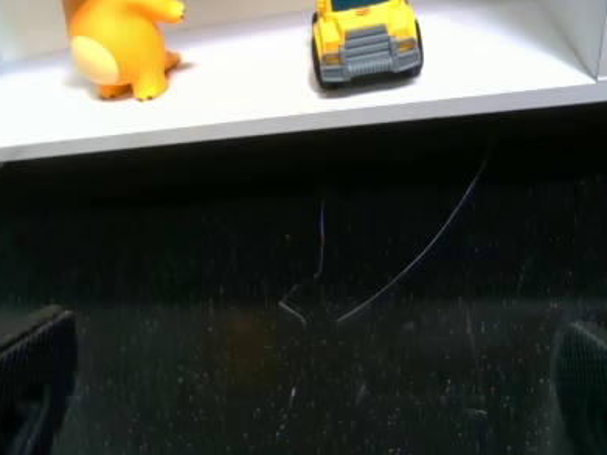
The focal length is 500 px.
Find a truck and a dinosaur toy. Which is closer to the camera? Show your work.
Truck: pixel (367, 17), depth ~ 27.5 cm
Dinosaur toy: pixel (92, 5), depth ~ 32.4 cm
Compare the depths: 27.5 < 32.4
Answer: truck
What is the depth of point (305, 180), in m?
0.400
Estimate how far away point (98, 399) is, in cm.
27.2
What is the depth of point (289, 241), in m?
0.347
